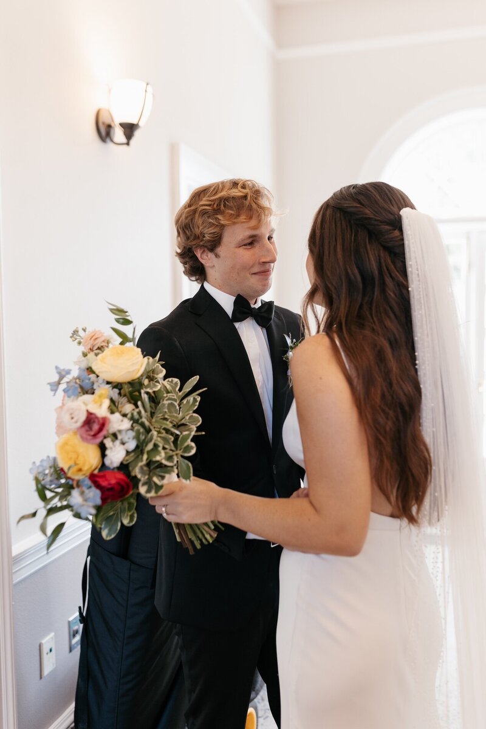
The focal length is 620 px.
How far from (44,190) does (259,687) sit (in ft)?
7.32

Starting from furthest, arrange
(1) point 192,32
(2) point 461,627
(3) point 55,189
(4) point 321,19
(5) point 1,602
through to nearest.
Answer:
(4) point 321,19 > (1) point 192,32 > (3) point 55,189 > (5) point 1,602 > (2) point 461,627

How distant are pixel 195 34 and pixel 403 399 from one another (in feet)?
9.26

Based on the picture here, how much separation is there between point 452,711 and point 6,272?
1.64m

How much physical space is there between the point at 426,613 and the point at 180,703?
113 centimetres

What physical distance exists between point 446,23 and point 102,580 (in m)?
4.70

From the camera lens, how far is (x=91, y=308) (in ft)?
7.46

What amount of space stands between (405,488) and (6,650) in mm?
1255

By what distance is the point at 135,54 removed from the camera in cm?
260

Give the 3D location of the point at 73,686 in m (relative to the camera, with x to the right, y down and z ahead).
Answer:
(-0.60, 1.14, 2.18)

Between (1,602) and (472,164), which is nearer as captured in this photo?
(1,602)

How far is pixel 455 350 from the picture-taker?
50.8 inches

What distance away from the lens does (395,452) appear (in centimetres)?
119

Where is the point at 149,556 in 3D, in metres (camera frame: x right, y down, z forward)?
(-0.28, 0.58, 1.86)

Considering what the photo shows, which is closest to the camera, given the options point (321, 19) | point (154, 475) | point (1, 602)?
point (154, 475)

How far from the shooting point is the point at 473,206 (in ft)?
17.5

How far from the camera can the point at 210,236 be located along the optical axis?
6.05ft

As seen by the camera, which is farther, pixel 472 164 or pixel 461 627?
pixel 472 164

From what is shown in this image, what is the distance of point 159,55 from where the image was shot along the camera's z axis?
9.30 feet

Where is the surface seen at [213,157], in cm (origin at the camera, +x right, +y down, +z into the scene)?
(-17, -119, 354)

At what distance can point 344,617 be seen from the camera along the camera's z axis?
1297mm

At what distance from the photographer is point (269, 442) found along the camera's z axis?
1740 millimetres

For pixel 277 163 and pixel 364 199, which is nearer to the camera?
pixel 364 199
